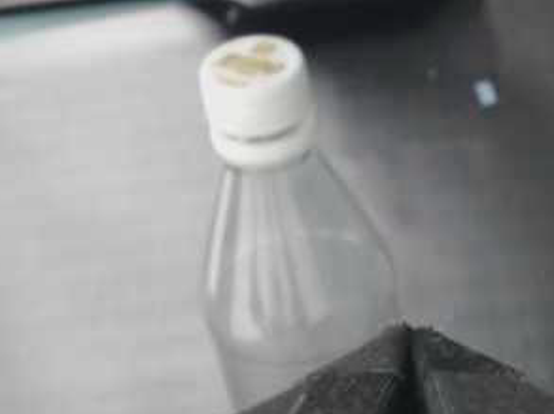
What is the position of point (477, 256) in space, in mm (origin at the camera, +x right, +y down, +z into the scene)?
(93, 23, 567)

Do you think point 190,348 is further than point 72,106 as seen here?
No

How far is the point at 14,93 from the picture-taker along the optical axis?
73.3 centimetres

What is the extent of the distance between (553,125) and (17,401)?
296 millimetres

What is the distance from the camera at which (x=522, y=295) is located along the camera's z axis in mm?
544

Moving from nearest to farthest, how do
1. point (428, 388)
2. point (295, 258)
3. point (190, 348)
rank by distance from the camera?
point (428, 388)
point (295, 258)
point (190, 348)

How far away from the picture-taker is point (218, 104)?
36.5 centimetres

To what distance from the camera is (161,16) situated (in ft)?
2.534

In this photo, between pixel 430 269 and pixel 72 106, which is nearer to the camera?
pixel 430 269

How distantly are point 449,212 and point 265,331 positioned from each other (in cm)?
21.4

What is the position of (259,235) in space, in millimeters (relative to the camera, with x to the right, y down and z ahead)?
(-5, 9, 390)

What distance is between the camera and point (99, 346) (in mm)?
568

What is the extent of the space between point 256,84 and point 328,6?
35.7cm

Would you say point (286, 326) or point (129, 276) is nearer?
point (286, 326)

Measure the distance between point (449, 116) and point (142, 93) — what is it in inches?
6.96

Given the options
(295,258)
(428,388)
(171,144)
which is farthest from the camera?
(171,144)

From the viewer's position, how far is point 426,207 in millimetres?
599

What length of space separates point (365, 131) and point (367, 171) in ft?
0.109

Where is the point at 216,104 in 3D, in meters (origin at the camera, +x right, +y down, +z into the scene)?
(-0.017, -0.030, 0.366)

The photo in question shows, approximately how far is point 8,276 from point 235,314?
0.240 metres

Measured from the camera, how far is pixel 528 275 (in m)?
0.552

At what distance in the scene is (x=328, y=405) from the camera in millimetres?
116

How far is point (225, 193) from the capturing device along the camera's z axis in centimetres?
39.1
